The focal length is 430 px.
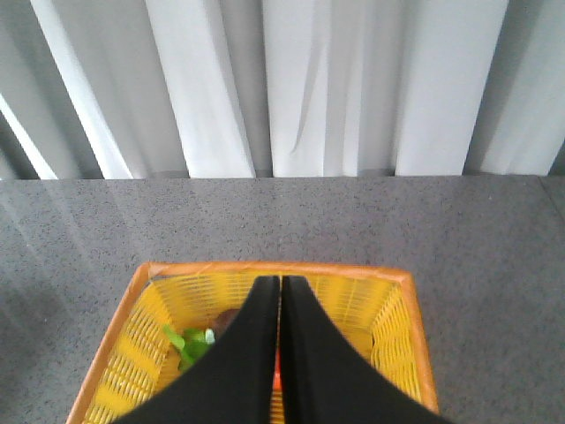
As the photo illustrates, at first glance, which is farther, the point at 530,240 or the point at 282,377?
the point at 530,240

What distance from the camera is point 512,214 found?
1.893ft

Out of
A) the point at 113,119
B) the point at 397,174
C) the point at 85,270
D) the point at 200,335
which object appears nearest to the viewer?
the point at 200,335

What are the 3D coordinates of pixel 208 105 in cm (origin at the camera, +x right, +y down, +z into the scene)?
(-9.2, -12.5, 56.7)

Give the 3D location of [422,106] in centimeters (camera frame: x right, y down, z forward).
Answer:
(18.1, -12.1, 55.5)

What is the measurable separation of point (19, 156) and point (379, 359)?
1.990ft

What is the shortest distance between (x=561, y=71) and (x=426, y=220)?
9.04 inches

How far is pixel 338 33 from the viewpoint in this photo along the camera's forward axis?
1.617ft

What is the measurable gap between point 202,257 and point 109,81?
0.261m

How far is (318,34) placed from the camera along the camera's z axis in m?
0.484

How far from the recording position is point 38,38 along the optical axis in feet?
1.827

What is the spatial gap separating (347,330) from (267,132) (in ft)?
0.983

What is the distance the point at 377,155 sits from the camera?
2.137 feet

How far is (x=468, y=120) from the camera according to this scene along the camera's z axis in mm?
563

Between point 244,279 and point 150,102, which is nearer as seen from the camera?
point 244,279

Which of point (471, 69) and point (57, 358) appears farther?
point (471, 69)

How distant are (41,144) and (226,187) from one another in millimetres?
277

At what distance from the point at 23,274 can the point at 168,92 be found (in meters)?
0.299

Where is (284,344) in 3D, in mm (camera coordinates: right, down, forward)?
(1, 30, 93)

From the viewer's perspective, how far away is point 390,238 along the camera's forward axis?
560mm

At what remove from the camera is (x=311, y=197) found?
2.040 feet

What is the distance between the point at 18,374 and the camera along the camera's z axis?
45.7 cm

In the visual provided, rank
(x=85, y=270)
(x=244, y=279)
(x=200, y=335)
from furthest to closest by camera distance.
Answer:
(x=85, y=270)
(x=244, y=279)
(x=200, y=335)
